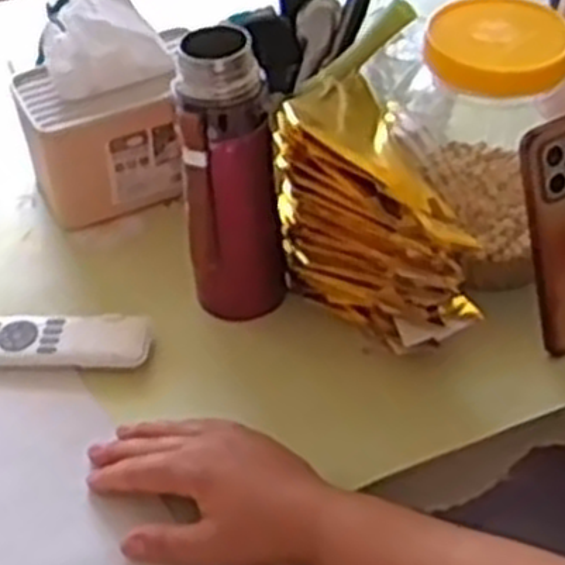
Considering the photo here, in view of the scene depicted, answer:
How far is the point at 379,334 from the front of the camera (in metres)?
0.75

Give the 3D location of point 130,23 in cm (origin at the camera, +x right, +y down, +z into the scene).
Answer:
(-12.4, -21.1, 84.2)

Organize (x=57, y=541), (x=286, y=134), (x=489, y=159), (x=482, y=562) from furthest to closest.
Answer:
(x=489, y=159) > (x=286, y=134) > (x=57, y=541) > (x=482, y=562)

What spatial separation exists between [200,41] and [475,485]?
0.35 m

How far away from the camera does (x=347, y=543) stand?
23.27 inches

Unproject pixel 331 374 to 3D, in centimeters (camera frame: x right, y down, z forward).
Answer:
(3.4, 6.3, 74.3)

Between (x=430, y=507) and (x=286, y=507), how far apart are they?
141mm

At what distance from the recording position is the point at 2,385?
746 mm

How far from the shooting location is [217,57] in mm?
663

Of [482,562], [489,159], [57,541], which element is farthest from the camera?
[489,159]

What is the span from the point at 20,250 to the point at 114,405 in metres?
0.19

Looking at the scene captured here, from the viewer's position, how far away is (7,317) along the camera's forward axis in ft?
2.57

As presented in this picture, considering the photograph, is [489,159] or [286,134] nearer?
[286,134]

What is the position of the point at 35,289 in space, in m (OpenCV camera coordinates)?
(-0.192, 0.005, 0.819)

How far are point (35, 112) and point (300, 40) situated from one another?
22.5 centimetres

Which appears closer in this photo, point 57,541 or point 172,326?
point 57,541

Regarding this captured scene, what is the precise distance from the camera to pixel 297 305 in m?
0.79

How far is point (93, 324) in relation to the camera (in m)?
0.76

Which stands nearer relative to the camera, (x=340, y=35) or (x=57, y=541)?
(x=57, y=541)

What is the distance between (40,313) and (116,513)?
0.652 ft

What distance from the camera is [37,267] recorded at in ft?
2.75

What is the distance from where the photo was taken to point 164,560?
619 millimetres

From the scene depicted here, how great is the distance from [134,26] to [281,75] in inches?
4.98
